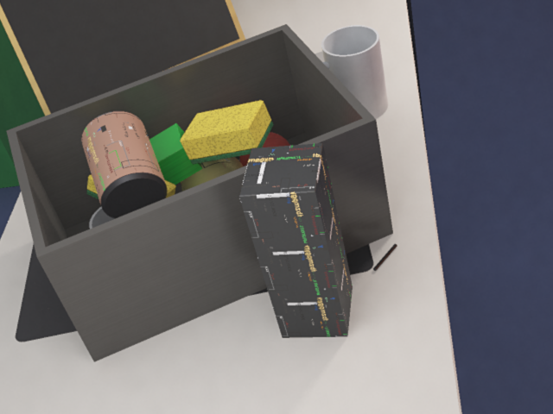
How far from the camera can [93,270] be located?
0.875 m

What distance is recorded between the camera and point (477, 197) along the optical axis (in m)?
2.179

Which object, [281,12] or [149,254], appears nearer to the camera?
[149,254]

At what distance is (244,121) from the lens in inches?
38.19

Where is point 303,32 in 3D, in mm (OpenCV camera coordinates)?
(46, -294, 1410)

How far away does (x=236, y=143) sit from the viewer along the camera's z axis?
3.198 feet

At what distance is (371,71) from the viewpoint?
1.138m

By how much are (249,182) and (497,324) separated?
1.217 m

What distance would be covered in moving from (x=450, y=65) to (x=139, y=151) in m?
1.911

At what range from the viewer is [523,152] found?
89.65 inches

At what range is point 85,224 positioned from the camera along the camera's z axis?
113.5 cm

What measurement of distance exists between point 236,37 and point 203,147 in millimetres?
453

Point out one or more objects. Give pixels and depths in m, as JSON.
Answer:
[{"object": "cube", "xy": [173, 155], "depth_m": 1.006}, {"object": "box", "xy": [298, 239], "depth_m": 0.814}, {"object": "sponge", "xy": [226, 132], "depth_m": 0.968}, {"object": "can", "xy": [123, 163], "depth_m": 0.898}]

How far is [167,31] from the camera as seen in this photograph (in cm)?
135.6

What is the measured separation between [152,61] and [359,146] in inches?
22.02

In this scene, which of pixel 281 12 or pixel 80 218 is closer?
pixel 80 218

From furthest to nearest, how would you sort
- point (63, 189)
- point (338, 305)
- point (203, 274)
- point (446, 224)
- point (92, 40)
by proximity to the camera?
point (446, 224) → point (92, 40) → point (63, 189) → point (203, 274) → point (338, 305)

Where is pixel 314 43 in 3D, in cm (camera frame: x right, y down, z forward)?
(6.2, -26.8, 137.6)
